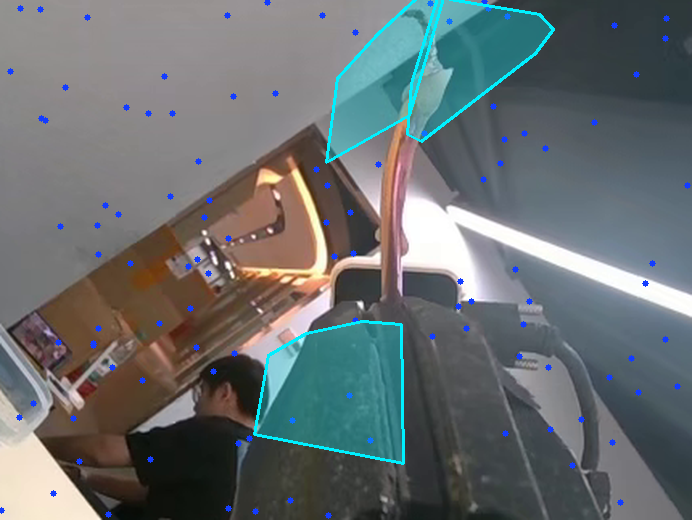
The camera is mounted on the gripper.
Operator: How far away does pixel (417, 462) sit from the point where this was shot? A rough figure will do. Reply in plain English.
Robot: Pixel (417, 462) is at a depth of 0.06 m.
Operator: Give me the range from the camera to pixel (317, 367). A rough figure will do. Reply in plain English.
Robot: The distance from the camera to pixel (317, 367) is 0.07 m.
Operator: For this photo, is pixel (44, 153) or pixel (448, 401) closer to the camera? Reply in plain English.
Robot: Checking pixel (44, 153) against pixel (448, 401), the one with less depth is pixel (448, 401).
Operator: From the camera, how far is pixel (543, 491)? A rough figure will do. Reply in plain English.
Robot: The depth of pixel (543, 491) is 0.06 m.
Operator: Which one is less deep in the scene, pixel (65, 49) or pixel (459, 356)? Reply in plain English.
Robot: Looking at pixel (65, 49) and pixel (459, 356), the camera sits closer to pixel (459, 356).
